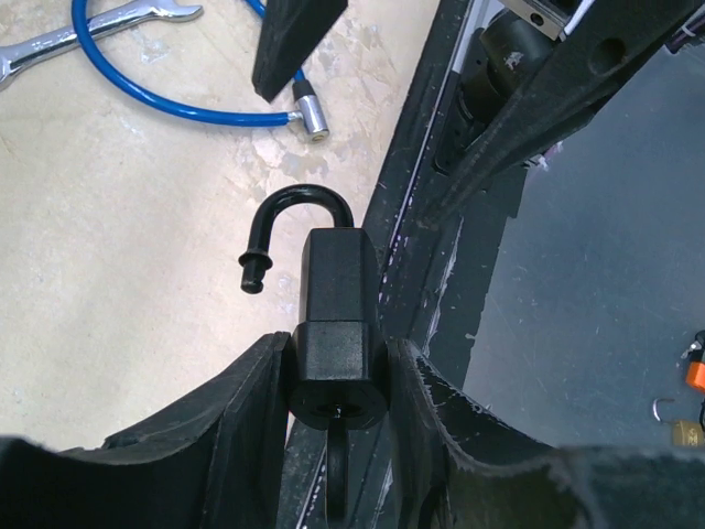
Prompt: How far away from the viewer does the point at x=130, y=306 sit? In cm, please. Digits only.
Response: 40.5

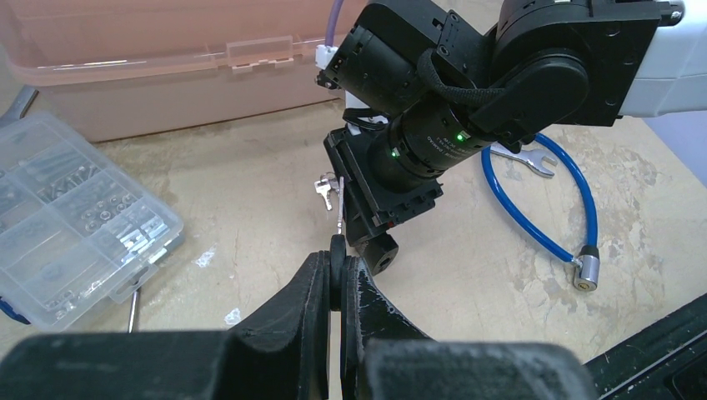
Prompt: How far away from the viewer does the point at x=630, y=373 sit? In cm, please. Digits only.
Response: 40.7

